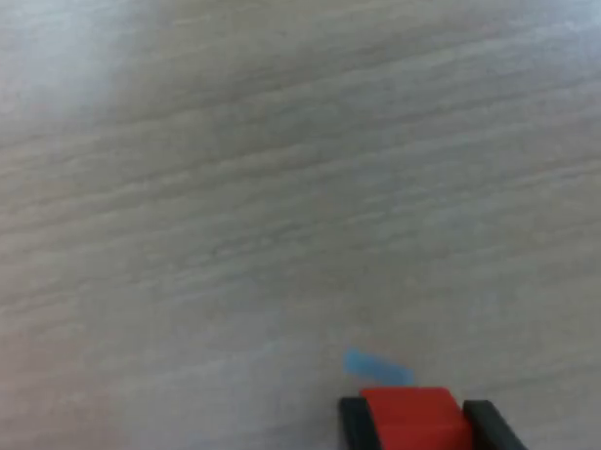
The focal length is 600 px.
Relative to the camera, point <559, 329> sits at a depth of 18.9cm.
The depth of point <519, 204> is 18.1cm.
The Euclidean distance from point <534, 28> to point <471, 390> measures 11.1cm.
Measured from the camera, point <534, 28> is 17.2cm away.
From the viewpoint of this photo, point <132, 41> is 17.0cm away.
